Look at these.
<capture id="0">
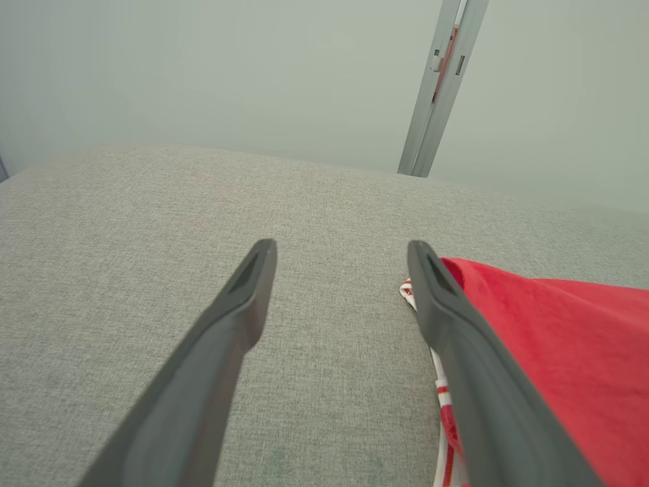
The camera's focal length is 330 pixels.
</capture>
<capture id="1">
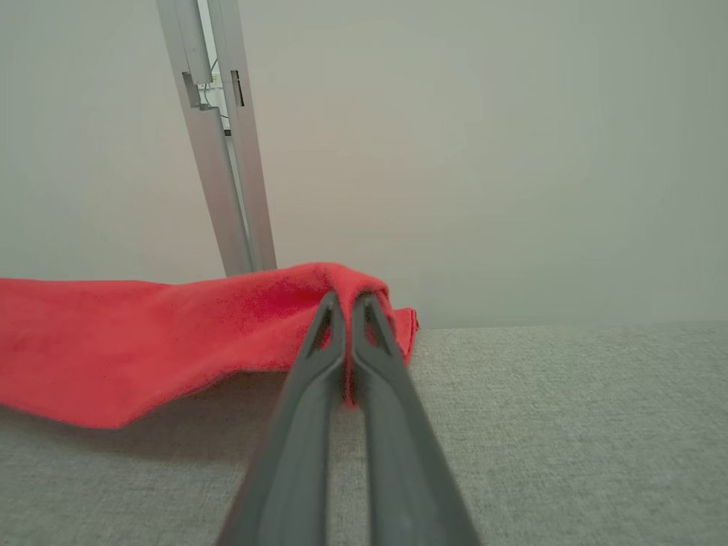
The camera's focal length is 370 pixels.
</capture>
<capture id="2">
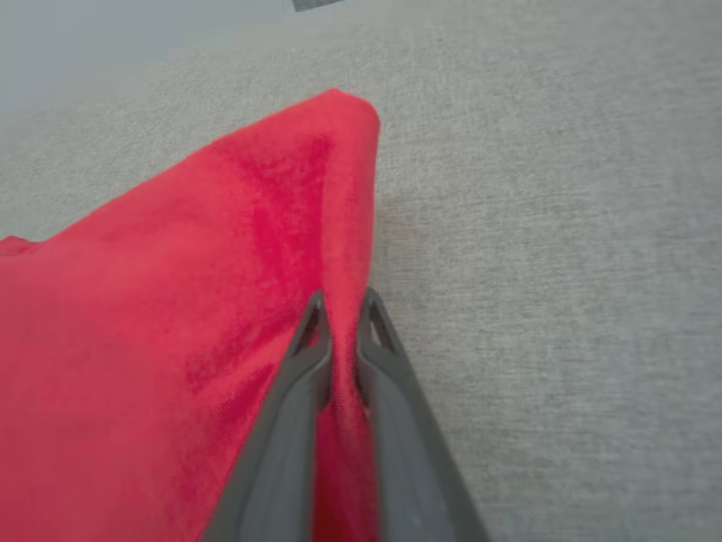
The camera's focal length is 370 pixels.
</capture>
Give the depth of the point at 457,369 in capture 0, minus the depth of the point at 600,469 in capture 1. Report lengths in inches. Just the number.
-3.4

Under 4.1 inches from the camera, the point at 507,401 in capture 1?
no

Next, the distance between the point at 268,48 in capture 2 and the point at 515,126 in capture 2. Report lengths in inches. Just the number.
7.2

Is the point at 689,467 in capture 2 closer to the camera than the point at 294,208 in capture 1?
yes

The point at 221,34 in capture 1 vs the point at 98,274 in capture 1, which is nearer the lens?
point at 221,34 in capture 1

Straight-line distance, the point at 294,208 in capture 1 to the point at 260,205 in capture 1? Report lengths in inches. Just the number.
1.7

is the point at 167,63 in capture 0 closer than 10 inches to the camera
no

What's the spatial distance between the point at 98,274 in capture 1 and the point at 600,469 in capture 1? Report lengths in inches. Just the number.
23.7

